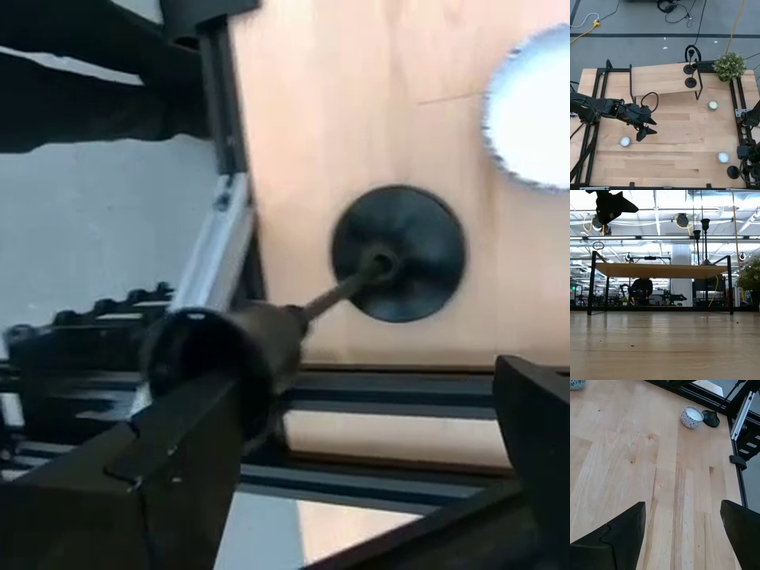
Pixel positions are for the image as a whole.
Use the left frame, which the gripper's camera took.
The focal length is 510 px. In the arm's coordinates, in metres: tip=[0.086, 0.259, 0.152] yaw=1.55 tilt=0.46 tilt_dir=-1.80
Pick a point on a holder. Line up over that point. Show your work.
Holder: at (399, 252)
Spot straight below the gripper: (481, 250)
Error right in the picture ≈ -0.034 m
Error up in the picture ≈ -0.001 m
Picture right, in the arm's axes = (cos(yaw), sin(yaw)) = (cos(1.55), sin(1.55)) = (0.021, 1.000)
Picture up, in the arm's axes = (-sin(yaw), cos(yaw)) = (-1.000, 0.021)
Move = error right × picture right + error up × picture up = -0.034 × (0.021, 1.000) + (-0.001) × (-1.000, 0.021) = (0.000, -0.034) m
Goal = tip + move = (0.086, 0.259) + (0.000, -0.034) = (0.086, 0.225) m
Length of the move = √(0.000² + (-0.034)²) = 0.034 m
Already lined up (within 0.02 m)? 0.034 ≥ 0.02, so no
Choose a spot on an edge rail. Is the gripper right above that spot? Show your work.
Edge rail: at (225, 238)
Spot straight below the gripper: (481, 250)
Error right in the picture ≈ -0.125 m
Error up in the picture ≈ -0.001 m
Picture right, in the arm's axes = (cos(yaw), sin(yaw)) = (cos(1.55), sin(1.55)) = (0.021, 1.000)
Picture up, in the arm's axes = (-sin(yaw), cos(yaw)) = (-1.000, 0.021)
Move = error right × picture right + error up × picture up = -0.125 × (0.021, 1.000) + (-0.001) × (-1.000, 0.021) = (-0.002, -0.125) m
Goal = tip + move = (0.086, 0.259) + (-0.002, -0.125) = (0.084, 0.134) m
Length of the move = √((-0.002)² + (-0.125)²) = 0.125 m
Lined up (within 0.02 m)? 0.125 ≥ 0.02, so no
